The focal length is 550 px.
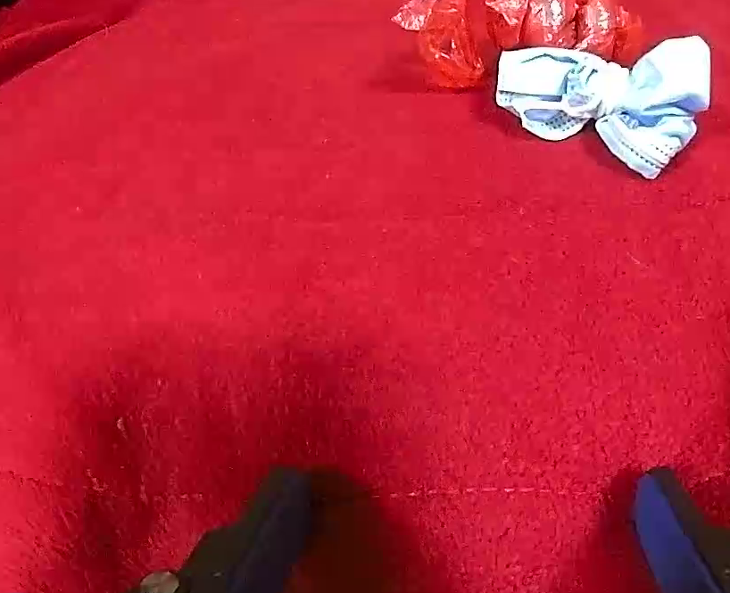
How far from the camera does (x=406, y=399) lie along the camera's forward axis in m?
0.121

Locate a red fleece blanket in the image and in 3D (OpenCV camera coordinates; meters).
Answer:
[202, 275], at (-0.049, -0.006, 0.159)

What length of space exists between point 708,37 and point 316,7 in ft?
0.847

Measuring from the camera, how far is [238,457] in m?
0.119

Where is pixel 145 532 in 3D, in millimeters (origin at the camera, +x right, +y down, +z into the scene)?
(-52, 52, 109)

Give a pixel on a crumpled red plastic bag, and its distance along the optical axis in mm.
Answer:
[514, 8], 190 mm

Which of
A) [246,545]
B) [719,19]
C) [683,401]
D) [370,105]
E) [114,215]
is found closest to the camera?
[246,545]

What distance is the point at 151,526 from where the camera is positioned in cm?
11.0

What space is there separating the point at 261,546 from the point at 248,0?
15.78 inches

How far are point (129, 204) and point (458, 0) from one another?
14.4cm

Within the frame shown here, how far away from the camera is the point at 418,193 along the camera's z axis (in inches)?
6.80

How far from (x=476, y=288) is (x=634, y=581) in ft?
0.272

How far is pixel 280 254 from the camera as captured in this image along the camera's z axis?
0.161 metres

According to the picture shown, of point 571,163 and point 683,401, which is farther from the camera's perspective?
point 571,163

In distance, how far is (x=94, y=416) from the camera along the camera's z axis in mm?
130

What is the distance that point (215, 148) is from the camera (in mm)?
210

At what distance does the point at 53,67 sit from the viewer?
344 millimetres

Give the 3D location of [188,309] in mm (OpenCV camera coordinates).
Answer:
(-50, 3, 150)

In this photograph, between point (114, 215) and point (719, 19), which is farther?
point (719, 19)

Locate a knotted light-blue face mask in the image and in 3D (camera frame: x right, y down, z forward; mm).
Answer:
[608,97], at (83, -72, 171)
